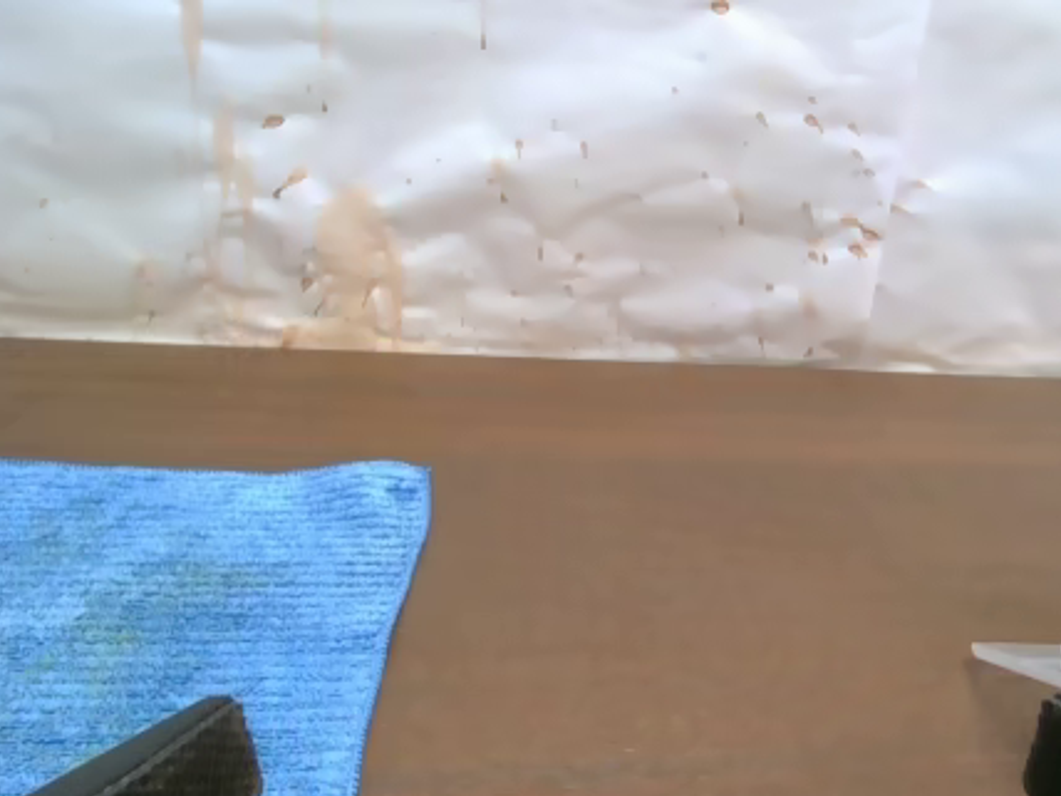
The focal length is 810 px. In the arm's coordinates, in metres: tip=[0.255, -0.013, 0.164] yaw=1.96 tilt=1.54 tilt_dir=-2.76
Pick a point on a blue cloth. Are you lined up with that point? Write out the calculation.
Blue cloth: at (75, 596)
Spot straight below the gripper: below the image
Offset right in the image ≈ -0.228 m
Offset up in the image ≈ 0.183 m
Image right, in the arm's axes = (cos(yaw), sin(yaw)) = (cos(1.96), sin(1.96)) = (-0.379, 0.925)
Image up, in the arm's axes = (-sin(yaw), cos(yaw)) = (-0.925, -0.379)
Move = offset right × image right + offset up × image up = -0.228 × (-0.379, 0.925) + 0.183 × (-0.925, -0.379) = (-0.083, -0.280) m
Target = tip + move = (0.255, -0.013) + (-0.083, -0.280) = (0.172, -0.293) m
Length of the move = √((-0.083)² + (-0.280)²) = 0.292 m
Lined up (within 0.02 m)? 0.292 ≥ 0.02, so no
